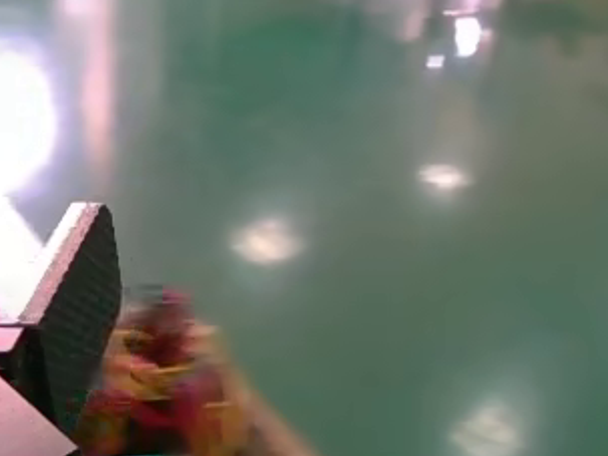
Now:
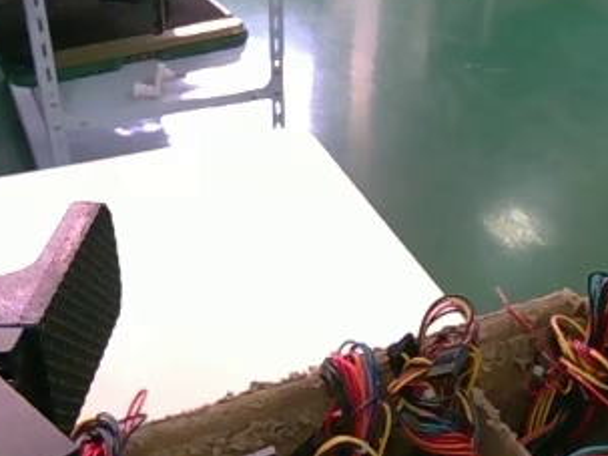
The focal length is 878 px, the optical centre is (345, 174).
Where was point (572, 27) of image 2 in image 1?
[289, 45]
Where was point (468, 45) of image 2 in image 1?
[186, 65]
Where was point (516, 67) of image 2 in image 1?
[234, 85]
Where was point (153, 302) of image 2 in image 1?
out of view
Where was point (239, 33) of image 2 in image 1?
out of view
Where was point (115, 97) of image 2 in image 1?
out of view
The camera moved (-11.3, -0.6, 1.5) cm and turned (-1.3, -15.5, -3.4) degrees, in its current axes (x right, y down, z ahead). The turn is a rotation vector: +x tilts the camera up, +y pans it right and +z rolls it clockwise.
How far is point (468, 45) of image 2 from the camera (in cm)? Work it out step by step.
Match in image 1: (186, 65)
Lens distortion: small
With the camera's turn undone = (186, 65) rotated by (1.3, 15.5, 3.4) degrees = (432, 44)
Parallax in x = 432 - 468 = -36 px
Pixels from centre = 432 - 345 = 87 px
Depth = (focal length * move right - pixels from centre * move ahead) / parallax = (878 * (-11.3) - 87 * 1.5) / (-36) = (-9921.4 - 130.5) / (-36) = -10051.9 / (-36) = 279.2 cm
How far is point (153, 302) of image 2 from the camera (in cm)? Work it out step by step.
Match in image 1: out of view, so can't triangulate
Estimated depth ~ 83.5 cm
